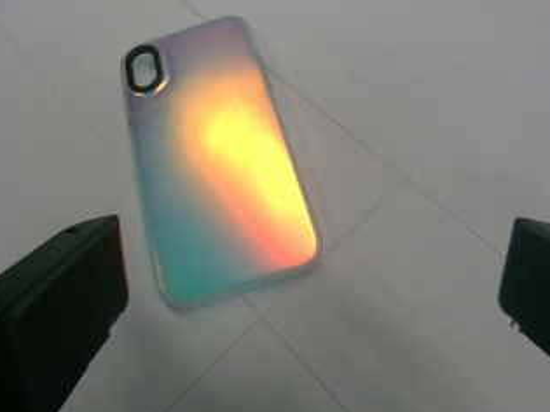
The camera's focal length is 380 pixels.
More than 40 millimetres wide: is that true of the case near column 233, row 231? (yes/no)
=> yes
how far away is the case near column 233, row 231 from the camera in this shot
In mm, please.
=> Approximately 172 millimetres.
